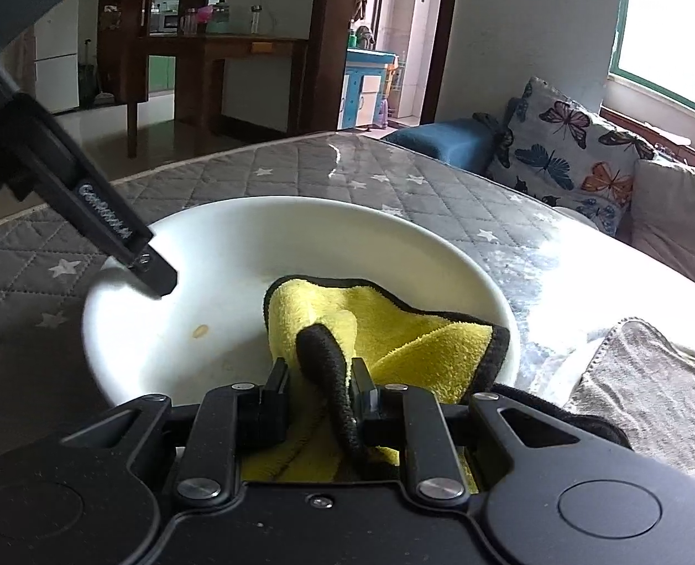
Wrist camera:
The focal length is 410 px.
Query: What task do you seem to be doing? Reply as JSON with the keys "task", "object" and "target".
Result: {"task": "wiping or cleaning", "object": "yellow cloth with black edging", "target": "white bowl"}
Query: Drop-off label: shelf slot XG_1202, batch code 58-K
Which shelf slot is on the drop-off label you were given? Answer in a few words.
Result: XG_1202
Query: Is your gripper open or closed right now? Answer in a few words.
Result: Closed on something
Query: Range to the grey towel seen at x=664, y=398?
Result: Looks like 0.231 meters.
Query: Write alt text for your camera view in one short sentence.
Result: A black gripper holds a yellow cloth with dark edging in a white bowl on a quilted, star-patterned table cover.
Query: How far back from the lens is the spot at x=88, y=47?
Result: 3.186 meters from the camera.
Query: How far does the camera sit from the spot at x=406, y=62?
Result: It's 3.566 meters away.
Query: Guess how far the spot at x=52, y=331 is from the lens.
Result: Around 0.202 meters.
